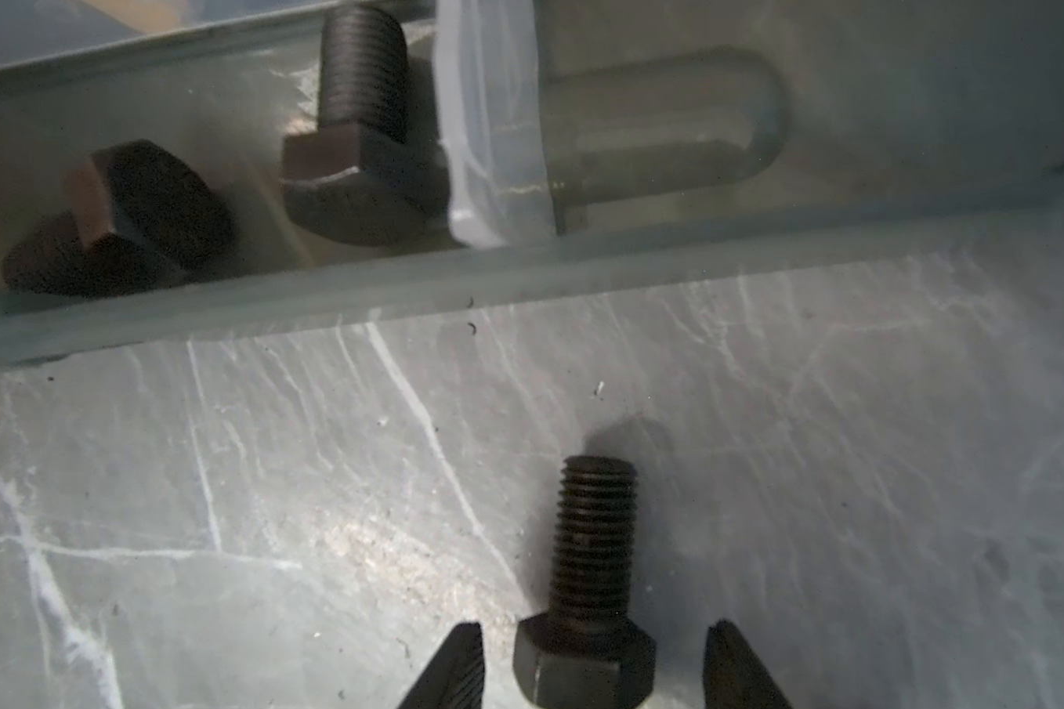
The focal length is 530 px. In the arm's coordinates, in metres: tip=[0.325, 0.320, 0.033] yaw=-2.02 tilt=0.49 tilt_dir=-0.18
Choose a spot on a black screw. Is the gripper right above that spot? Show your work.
Black screw: at (587, 655)
Going straight down, the gripper lands at: (588, 651)
Gap right in the image ≈ 0.001 m
Gap up in the image ≈ 0.003 m
Image right, in the arm's axes = (cos(yaw), sin(yaw)) = (cos(-2.02), sin(-2.02)) = (-0.434, -0.901)
Image up, in the arm's axes = (-sin(yaw), cos(yaw)) = (0.901, -0.434)
Move = gap right × image right + gap up × image up = 0.001 × (-0.434, -0.901) + 0.003 × (0.901, -0.434) = (0.002, -0.002) m
Target = tip + move = (0.325, 0.320) + (0.002, -0.002) = (0.327, 0.318) m
Length of the move = √(0.002² + (-0.002)²) = 0.003 m
Lined up (within 0.02 m)? 0.003 < 0.02, so yes
